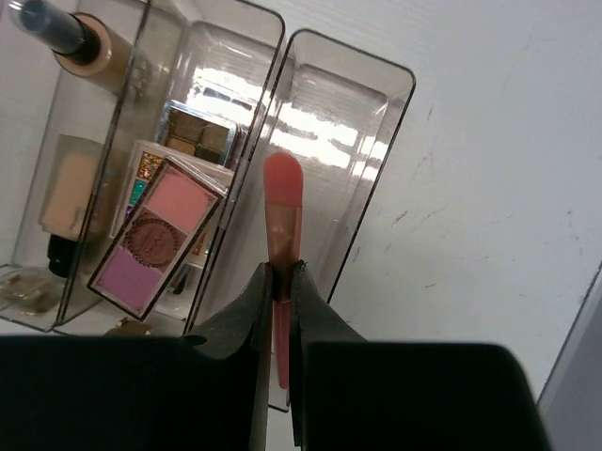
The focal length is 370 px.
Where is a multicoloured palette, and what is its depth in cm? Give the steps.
Pixel: (179, 202)
Edge pixels: (114, 304), (198, 170)
Size in the image = sqrt((198 - 114)^2 + (304 - 170)^2) = 158 px
Real size: about 10.7 cm
Depth = focal length * real size / size in the image = 370 * 10.7 / 158 = 25.1 cm
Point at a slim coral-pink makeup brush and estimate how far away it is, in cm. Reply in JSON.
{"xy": [283, 173], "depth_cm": 12.6}
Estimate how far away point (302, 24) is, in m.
0.264
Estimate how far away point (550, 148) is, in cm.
27.7
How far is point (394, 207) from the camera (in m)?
0.284
